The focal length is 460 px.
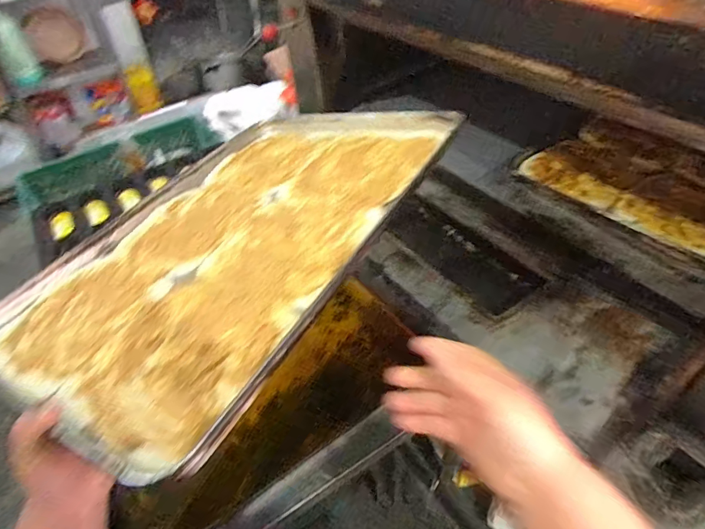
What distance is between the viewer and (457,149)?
95.7 centimetres

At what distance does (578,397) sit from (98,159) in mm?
1591

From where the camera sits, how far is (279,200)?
0.623m

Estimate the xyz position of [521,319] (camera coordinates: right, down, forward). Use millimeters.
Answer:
(244, 79, 676)

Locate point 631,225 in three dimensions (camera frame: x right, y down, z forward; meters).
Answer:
(0.441, -0.062, 0.746)

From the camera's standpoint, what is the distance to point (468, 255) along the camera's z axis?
0.840 metres

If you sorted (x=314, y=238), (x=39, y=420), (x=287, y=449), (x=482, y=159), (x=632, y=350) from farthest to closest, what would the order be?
(x=482, y=159), (x=287, y=449), (x=632, y=350), (x=314, y=238), (x=39, y=420)

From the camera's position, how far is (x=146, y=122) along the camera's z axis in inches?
63.15

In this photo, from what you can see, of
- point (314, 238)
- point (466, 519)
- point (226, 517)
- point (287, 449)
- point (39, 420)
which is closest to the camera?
point (39, 420)

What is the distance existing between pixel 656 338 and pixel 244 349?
21.97 inches

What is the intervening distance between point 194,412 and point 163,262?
0.248m

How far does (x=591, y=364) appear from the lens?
605 mm

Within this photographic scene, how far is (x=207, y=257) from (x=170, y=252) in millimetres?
64

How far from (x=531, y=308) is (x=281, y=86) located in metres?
1.264

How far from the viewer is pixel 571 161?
0.899 metres

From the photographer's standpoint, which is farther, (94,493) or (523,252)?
(523,252)

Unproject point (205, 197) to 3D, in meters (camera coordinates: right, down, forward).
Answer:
(-0.224, -0.102, 0.693)

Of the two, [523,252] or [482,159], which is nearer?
[523,252]

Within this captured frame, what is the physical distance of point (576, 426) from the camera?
55.4cm

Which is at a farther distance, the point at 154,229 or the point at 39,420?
the point at 154,229

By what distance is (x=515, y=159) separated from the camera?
927 millimetres

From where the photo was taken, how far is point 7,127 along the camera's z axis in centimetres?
214.0

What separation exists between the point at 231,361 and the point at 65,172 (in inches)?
58.47
